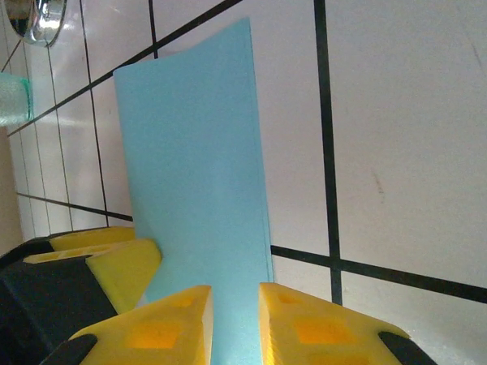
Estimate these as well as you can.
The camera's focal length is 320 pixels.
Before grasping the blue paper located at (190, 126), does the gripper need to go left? yes
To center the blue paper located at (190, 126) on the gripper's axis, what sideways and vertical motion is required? 0.8 inches left, 1.1 inches up
